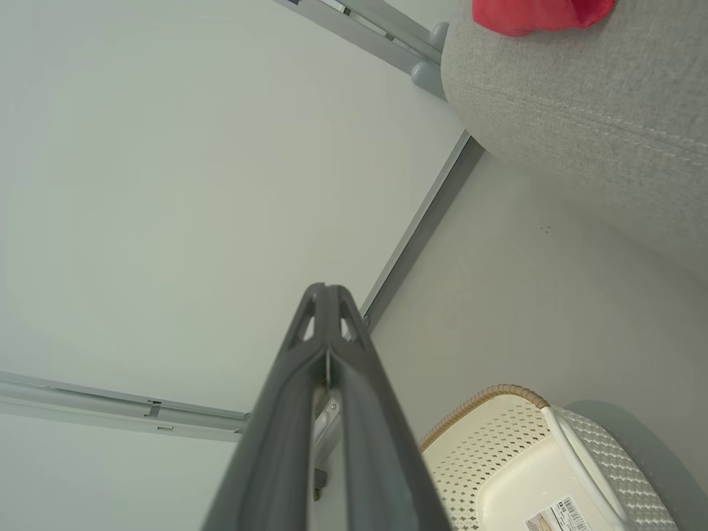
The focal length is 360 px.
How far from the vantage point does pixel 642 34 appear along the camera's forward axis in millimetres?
181

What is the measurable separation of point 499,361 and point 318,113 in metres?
0.54

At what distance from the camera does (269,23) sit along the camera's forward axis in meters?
0.58

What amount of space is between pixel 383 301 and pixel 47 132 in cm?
81.2

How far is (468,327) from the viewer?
697 millimetres

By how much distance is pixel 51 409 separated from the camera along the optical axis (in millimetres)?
723

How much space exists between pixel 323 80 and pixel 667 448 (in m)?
0.70

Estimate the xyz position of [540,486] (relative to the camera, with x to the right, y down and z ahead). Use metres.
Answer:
(0.246, 0.292, 0.496)

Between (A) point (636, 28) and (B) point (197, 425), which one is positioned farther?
(B) point (197, 425)

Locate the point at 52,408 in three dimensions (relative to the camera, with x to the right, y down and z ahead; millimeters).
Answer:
(-675, 323, 729)

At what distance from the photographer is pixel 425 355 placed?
77.9cm

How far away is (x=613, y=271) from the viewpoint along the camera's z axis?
505mm

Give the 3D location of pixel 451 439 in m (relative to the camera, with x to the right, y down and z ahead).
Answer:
(0.128, 0.231, 0.491)

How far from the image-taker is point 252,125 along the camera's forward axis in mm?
651

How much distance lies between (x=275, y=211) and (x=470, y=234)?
402 mm

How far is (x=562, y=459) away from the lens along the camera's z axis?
1.581ft

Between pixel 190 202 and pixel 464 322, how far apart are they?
58.4 centimetres

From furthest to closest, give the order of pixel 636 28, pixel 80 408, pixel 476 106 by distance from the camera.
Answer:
pixel 80 408 → pixel 476 106 → pixel 636 28

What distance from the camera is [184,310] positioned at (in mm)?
807

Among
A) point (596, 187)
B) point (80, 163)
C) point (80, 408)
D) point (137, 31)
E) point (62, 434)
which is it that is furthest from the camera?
point (80, 408)

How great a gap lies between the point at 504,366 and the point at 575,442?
0.26 meters

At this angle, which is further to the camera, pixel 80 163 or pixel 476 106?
pixel 80 163
